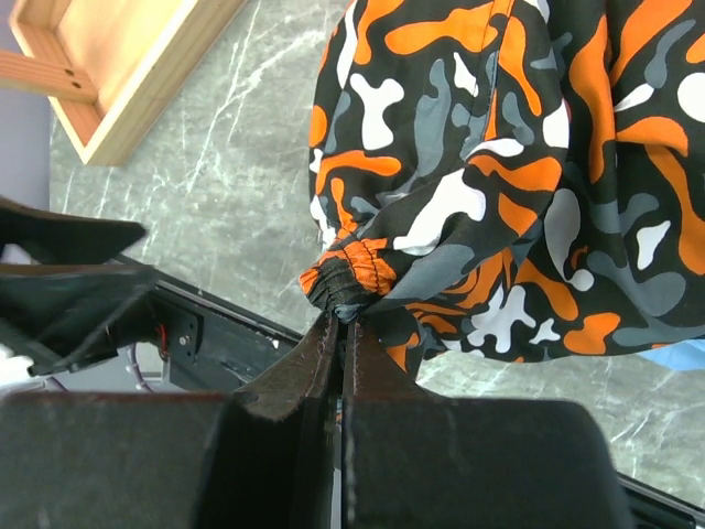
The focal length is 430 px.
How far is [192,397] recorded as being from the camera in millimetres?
34

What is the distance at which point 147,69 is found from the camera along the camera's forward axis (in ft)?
1.529

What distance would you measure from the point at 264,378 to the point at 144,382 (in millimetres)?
645

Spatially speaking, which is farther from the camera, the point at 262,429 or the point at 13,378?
the point at 13,378

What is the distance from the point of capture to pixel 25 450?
3.1 cm

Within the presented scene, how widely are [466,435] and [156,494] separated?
0.072 feet

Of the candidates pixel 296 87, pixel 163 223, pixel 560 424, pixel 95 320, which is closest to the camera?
pixel 560 424

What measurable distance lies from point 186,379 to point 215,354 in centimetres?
7.3

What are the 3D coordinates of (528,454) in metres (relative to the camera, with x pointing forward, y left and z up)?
(0.031, -0.012, -0.014)

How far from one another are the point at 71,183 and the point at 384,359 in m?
0.723

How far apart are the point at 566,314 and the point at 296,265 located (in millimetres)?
300

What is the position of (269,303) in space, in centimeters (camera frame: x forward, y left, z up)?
(50.2, 10.7, -4.8)

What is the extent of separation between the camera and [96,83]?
1.900 ft

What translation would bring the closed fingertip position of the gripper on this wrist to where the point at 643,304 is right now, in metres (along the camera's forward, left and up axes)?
(0.062, -0.144, -0.002)

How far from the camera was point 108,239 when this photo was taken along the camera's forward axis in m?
0.346

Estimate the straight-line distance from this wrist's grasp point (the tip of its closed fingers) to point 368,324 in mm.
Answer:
26

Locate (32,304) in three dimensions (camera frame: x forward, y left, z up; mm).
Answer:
(260, 200, -26)

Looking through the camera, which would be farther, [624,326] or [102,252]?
[102,252]

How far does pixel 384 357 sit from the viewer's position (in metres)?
0.096

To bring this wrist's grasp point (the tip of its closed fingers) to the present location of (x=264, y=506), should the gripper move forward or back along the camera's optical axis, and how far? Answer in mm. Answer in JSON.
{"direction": "back", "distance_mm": 102}

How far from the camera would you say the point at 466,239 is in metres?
0.138

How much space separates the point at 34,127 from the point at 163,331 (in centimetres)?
39.1

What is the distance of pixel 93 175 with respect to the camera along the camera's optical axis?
620 mm

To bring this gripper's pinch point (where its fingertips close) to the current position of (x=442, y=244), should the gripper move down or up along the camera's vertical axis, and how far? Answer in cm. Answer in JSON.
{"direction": "up", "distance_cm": 2.4}

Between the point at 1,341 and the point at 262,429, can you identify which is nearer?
the point at 262,429

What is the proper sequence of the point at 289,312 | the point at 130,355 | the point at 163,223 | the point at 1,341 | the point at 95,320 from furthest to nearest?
the point at 130,355, the point at 163,223, the point at 289,312, the point at 95,320, the point at 1,341

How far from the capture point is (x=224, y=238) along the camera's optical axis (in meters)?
0.520
